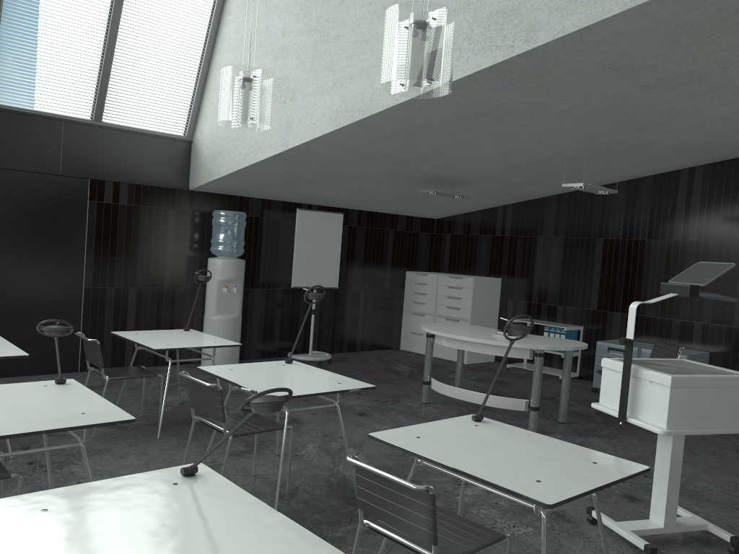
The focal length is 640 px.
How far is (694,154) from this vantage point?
6419 millimetres

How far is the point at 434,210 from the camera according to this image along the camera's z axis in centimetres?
905

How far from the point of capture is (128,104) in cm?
661

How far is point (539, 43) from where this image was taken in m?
3.77

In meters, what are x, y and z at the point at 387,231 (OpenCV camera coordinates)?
(0.25, -0.66, 9.16)

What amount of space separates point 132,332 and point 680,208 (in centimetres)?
578

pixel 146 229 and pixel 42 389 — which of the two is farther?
pixel 146 229

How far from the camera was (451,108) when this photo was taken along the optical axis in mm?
4795

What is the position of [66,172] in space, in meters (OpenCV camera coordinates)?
(-2.99, -1.03, 6.32)

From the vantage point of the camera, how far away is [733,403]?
10.3ft

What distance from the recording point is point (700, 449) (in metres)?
5.16

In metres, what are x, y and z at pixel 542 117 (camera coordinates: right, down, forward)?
(1.37, -1.27, 5.08)

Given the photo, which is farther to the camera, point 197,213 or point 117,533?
point 197,213

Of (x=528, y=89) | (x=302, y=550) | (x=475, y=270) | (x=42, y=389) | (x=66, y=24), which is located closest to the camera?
(x=302, y=550)

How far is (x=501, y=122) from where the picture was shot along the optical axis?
5.17 meters

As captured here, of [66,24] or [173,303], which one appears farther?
[173,303]

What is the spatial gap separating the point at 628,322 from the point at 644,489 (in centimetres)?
155

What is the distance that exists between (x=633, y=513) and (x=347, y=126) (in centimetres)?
340

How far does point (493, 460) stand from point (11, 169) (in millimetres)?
5480

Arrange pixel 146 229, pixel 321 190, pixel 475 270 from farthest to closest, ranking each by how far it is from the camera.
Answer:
1. pixel 475 270
2. pixel 321 190
3. pixel 146 229

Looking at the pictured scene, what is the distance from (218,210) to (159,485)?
5319mm

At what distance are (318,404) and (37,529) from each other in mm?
4235

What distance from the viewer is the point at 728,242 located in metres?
6.66
